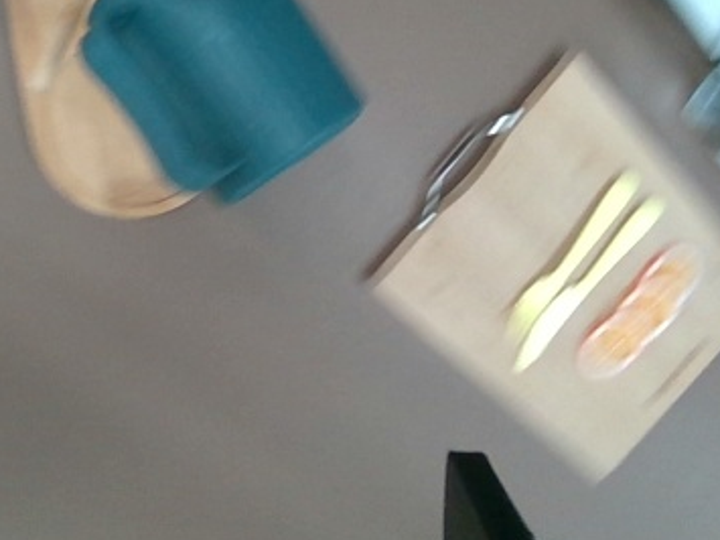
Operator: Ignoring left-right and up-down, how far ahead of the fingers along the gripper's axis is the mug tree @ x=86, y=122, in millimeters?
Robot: 372 millimeters
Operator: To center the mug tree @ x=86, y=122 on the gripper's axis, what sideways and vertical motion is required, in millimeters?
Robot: 108 millimeters left, 81 millimeters up
